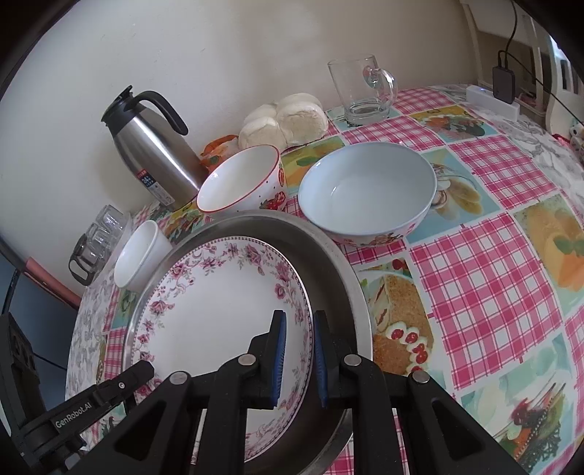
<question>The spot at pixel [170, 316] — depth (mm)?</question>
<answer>Around 191 millimeters</answer>
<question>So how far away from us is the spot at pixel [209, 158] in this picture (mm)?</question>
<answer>Around 378 millimeters</answer>
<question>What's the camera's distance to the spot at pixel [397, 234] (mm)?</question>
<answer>Around 141 millimeters</answer>
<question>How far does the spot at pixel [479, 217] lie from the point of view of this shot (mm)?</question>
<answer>Around 159 millimeters</answer>
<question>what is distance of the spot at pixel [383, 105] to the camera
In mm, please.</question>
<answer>Around 290 millimeters</answer>
